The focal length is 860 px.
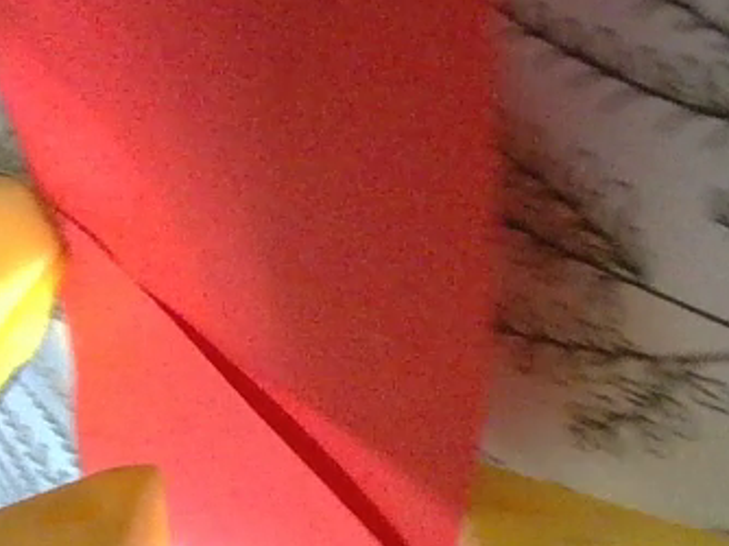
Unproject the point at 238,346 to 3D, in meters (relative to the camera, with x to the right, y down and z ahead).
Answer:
(-0.017, 0.010, 0.114)

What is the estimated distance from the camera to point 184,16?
8.9 centimetres

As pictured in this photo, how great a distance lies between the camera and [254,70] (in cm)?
8.6

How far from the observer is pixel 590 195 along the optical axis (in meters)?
0.071

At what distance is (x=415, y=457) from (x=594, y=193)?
0.039 m

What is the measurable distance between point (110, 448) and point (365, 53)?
115 millimetres

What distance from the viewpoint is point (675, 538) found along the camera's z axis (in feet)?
0.251

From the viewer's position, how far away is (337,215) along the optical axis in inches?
3.48

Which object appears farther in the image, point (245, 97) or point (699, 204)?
point (245, 97)

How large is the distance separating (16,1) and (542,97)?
0.082 meters

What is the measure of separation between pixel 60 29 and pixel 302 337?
52 millimetres

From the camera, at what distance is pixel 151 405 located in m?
0.142

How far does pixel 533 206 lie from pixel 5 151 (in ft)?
0.360

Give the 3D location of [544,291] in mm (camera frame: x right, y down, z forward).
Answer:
(16, 1, 80)

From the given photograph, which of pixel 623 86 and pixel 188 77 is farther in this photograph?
pixel 188 77

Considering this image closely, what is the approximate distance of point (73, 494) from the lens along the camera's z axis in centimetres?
8.3

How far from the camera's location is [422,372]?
91 mm

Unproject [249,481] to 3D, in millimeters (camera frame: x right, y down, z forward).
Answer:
(-17, 30, 128)

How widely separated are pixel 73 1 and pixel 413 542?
0.258ft

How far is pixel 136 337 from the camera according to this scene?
136mm
